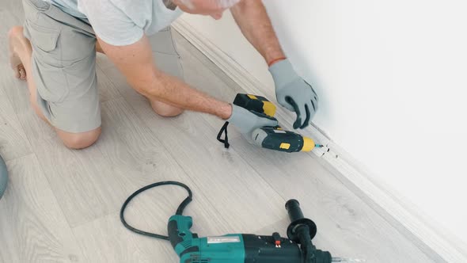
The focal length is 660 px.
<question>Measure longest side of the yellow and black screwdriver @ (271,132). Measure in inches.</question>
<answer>~9.4 inches</answer>
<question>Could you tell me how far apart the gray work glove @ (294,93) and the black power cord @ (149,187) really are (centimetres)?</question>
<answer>~45.0 centimetres</answer>
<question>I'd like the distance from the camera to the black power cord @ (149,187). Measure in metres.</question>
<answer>~1.720 metres</answer>
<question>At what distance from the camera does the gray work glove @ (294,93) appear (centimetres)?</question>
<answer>~172.6 centimetres</answer>
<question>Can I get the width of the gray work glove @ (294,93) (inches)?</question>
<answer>~3.7 inches</answer>
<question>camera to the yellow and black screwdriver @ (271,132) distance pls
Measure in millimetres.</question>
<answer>~1712 millimetres</answer>
